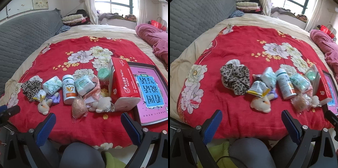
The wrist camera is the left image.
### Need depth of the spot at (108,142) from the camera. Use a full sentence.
The spot at (108,142) lies at roughly 17.9 cm from the camera.

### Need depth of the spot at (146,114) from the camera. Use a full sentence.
The spot at (146,114) lies at roughly 19.3 cm from the camera.

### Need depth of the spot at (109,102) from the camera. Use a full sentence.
The spot at (109,102) lies at roughly 20.4 cm from the camera.

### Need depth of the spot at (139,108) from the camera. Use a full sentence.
The spot at (139,108) lies at roughly 21.6 cm from the camera.

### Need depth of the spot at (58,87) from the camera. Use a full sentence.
The spot at (58,87) lies at roughly 29.0 cm from the camera.

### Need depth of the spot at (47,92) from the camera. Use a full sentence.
The spot at (47,92) lies at roughly 26.3 cm from the camera.

